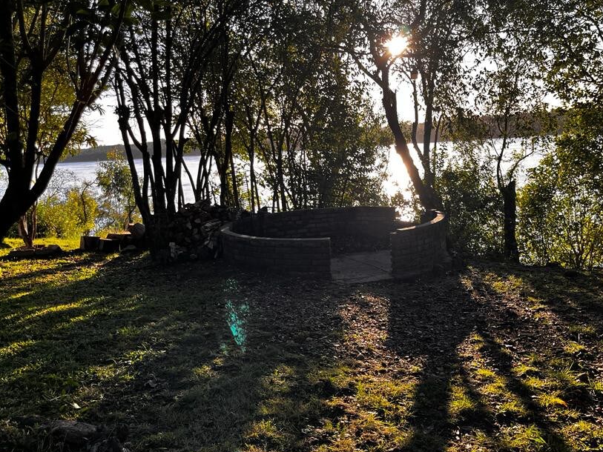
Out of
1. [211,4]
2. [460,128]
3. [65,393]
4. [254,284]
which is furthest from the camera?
[460,128]

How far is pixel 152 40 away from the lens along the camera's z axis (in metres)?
9.25

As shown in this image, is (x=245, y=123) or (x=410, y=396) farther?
(x=245, y=123)

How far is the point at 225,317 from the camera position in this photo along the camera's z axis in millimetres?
6207

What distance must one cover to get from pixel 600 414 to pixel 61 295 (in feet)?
25.0

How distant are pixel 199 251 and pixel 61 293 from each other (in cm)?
274

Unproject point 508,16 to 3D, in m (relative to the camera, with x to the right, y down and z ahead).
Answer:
(5.06, -5.10, 11.00)

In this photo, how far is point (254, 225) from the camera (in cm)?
1040

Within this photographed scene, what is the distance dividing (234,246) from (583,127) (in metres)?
12.0

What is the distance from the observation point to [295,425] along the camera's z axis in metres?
3.60

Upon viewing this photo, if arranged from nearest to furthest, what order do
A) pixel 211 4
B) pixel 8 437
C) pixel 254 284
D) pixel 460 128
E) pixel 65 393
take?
pixel 8 437 < pixel 65 393 < pixel 254 284 < pixel 211 4 < pixel 460 128

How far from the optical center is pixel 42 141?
14.3m

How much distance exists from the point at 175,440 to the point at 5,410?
1472 millimetres

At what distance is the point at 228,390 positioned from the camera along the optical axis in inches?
162

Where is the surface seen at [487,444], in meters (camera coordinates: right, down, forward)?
(1.42, 1.67, 3.29)

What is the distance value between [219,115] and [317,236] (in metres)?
4.34

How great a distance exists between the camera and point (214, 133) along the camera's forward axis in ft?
46.1

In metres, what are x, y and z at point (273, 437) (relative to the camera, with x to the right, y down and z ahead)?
(-0.22, 1.65, 3.43)

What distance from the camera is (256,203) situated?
71.1ft

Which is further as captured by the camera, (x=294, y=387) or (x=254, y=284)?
(x=254, y=284)

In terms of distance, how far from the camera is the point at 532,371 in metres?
4.41

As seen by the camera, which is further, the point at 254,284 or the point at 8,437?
the point at 254,284

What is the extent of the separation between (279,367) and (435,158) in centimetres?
1497
